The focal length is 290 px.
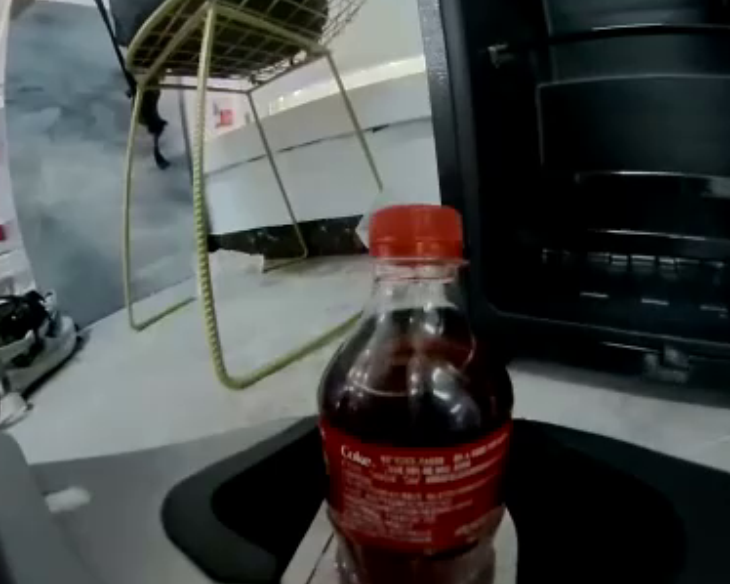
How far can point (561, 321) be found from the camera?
19.7 cm

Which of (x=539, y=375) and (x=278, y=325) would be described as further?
(x=278, y=325)

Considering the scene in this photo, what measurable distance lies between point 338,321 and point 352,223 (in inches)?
15.89

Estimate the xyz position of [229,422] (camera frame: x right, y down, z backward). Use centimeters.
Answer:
(-12.4, 11.7, -25.2)

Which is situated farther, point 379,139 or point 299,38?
point 379,139

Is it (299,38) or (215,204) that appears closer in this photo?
(299,38)

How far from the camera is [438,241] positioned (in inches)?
3.01

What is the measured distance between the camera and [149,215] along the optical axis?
30.56 inches

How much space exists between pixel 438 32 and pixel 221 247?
0.961m

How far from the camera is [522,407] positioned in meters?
0.193

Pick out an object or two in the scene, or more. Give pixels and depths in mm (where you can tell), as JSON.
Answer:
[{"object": "fridge", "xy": [719, 83]}, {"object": "soda bottle", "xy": [412, 440], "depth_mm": 64}]

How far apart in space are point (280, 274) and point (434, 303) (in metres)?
0.685

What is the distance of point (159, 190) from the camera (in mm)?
795

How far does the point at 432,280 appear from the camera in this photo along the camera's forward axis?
78 mm

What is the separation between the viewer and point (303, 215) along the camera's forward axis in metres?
0.808

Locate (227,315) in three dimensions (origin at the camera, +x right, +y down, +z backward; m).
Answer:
(-0.244, 0.042, -0.516)

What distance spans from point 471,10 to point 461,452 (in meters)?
0.288

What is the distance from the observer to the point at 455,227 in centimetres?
8.0
